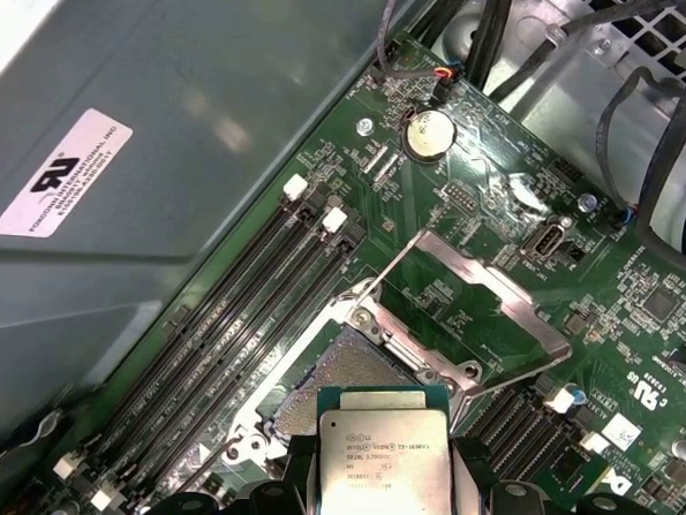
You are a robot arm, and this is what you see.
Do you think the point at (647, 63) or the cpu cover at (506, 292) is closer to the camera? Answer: the cpu cover at (506, 292)
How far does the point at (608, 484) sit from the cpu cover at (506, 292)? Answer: 12.2 centimetres
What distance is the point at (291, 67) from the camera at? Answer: 14.3 centimetres
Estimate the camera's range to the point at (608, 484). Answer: 19.1 centimetres
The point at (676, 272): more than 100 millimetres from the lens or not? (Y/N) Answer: Y
